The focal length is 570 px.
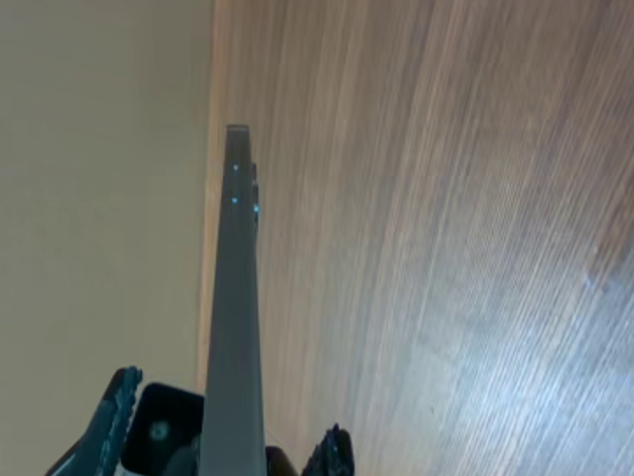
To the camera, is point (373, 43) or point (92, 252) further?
point (92, 252)

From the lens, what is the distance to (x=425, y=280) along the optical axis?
453mm

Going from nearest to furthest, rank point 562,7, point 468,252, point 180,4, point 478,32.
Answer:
point 562,7 < point 478,32 < point 468,252 < point 180,4

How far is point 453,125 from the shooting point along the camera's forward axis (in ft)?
1.33

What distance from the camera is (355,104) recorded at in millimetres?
458

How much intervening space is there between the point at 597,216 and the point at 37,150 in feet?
1.37

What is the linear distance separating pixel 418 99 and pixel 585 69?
10.8 centimetres

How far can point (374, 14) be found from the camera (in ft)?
1.39

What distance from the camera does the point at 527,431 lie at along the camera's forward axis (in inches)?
16.70

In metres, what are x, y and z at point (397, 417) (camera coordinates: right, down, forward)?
(0.070, 0.159, 0.511)

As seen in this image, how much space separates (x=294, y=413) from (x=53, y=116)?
1.281 feet

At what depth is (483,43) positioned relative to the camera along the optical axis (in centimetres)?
37.7

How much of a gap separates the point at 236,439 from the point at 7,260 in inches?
18.86

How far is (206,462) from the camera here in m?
0.08

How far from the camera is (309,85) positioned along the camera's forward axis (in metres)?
0.48

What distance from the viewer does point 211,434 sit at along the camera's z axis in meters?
0.08

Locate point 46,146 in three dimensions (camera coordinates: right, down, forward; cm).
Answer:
(-23.2, -7.9, 46.6)

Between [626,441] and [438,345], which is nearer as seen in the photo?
[626,441]

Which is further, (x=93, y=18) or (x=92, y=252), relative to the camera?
(x=92, y=252)

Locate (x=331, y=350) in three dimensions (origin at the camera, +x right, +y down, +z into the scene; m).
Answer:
(0.012, 0.108, 0.551)

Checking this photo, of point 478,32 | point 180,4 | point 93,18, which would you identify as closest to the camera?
point 478,32

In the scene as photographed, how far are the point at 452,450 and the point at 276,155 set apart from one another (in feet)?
0.97

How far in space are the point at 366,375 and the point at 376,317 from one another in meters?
0.07
